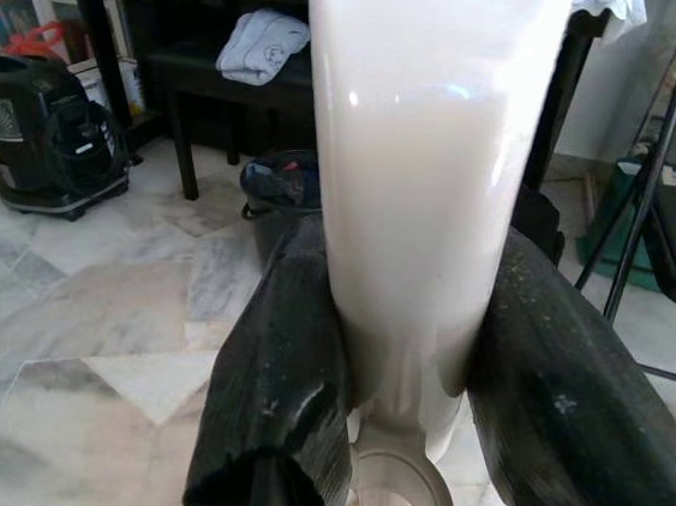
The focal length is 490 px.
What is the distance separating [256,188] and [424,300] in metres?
1.025

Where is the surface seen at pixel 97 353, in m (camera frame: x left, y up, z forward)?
(0.505, -0.211, 1.029)

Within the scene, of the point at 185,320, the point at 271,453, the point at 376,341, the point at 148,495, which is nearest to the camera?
the point at 376,341

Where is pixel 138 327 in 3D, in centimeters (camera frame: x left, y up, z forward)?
(44.1, -16.6, 108.2)

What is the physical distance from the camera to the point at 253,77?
3.621 ft

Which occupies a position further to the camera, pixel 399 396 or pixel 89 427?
pixel 89 427

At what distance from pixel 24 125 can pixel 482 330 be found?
1461mm

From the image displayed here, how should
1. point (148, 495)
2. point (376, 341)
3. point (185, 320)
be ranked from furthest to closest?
point (185, 320), point (148, 495), point (376, 341)

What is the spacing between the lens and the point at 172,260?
1258mm

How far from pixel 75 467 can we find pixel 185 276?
1.588 ft

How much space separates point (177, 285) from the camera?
1.189 metres

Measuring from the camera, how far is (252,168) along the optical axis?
3.626 feet

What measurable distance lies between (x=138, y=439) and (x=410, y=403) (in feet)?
3.140

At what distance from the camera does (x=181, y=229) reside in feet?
4.465

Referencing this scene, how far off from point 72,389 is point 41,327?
20.0cm

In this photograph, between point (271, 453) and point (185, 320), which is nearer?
point (271, 453)

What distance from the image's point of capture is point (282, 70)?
3.658 ft

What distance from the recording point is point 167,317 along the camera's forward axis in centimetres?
110.9

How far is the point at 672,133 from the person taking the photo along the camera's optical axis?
82.4 cm

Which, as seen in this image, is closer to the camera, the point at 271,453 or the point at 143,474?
the point at 271,453

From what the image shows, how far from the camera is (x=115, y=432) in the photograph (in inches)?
35.50

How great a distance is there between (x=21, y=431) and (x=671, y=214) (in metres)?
1.234

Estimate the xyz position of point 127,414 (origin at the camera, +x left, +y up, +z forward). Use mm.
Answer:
(398, -306, 927)
